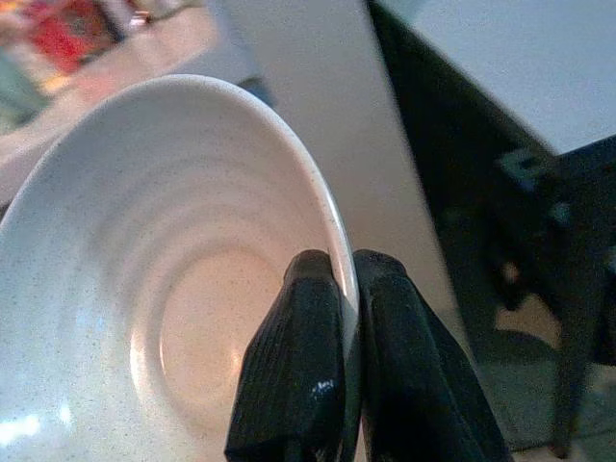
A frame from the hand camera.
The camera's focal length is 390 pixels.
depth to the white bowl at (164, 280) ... 16 centimeters
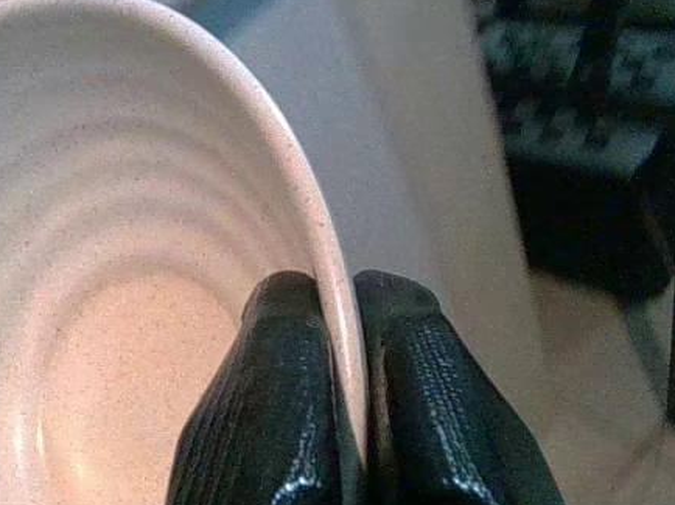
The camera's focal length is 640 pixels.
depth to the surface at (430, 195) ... 49 centimeters
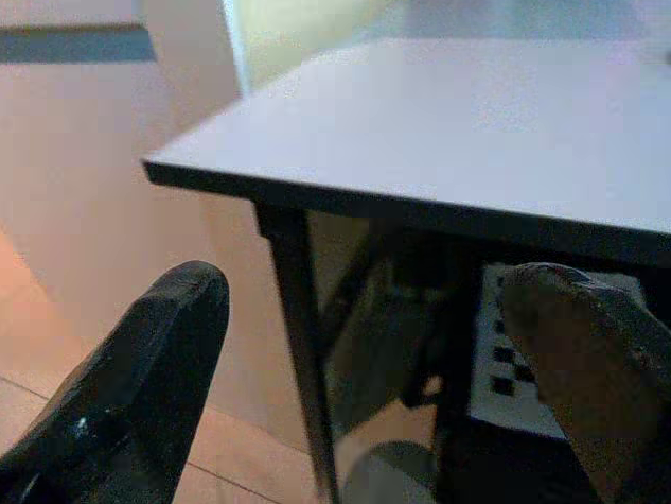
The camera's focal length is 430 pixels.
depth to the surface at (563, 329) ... 8 centimeters
